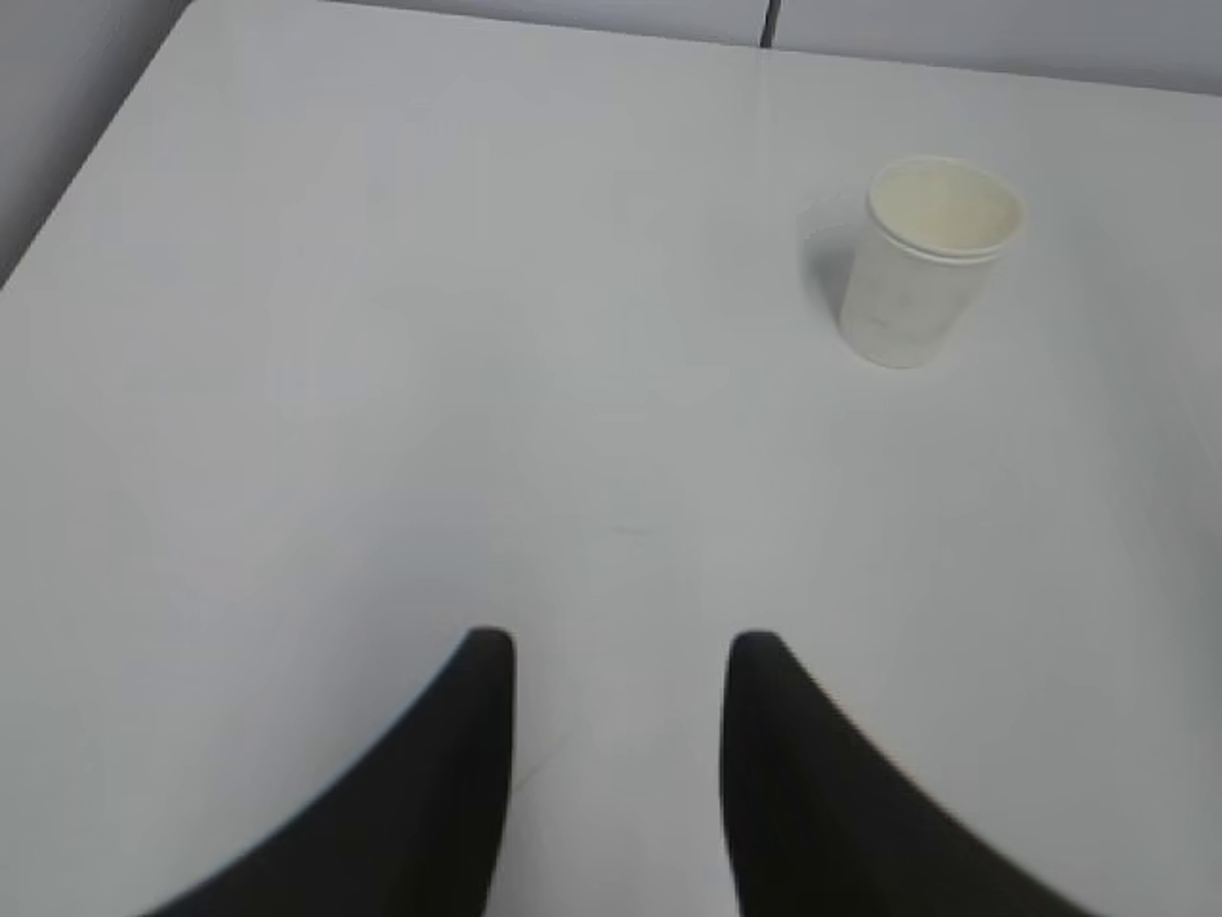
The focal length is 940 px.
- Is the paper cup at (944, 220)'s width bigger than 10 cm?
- No
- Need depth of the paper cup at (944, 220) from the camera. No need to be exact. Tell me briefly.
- From where the picture was taken, the paper cup at (944, 220) is about 0.47 m away.
